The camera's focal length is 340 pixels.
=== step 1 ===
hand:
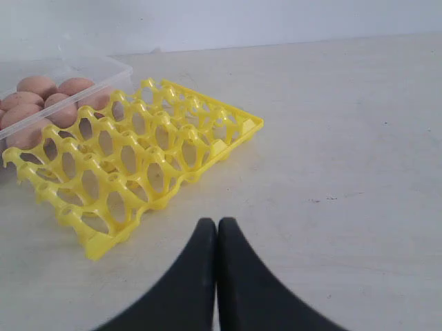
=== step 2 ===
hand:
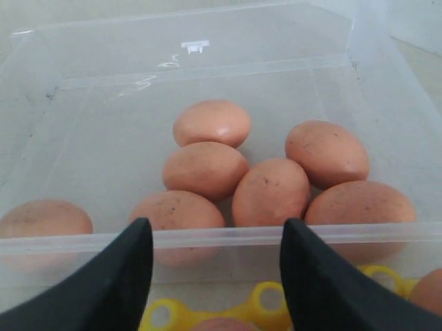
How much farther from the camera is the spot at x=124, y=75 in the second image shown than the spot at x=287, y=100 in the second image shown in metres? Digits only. 0.055
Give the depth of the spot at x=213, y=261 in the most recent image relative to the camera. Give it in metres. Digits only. 0.179
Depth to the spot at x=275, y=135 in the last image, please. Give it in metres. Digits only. 0.284
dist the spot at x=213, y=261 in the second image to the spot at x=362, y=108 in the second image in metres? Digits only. 0.198
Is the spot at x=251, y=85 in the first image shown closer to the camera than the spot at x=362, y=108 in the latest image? No.
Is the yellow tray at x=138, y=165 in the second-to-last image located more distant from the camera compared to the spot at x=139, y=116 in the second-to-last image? No.
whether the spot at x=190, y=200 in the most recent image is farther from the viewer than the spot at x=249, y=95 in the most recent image No.
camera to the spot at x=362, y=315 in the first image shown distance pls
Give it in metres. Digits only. 0.249
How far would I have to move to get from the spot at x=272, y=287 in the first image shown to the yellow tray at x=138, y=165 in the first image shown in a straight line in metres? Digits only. 0.304
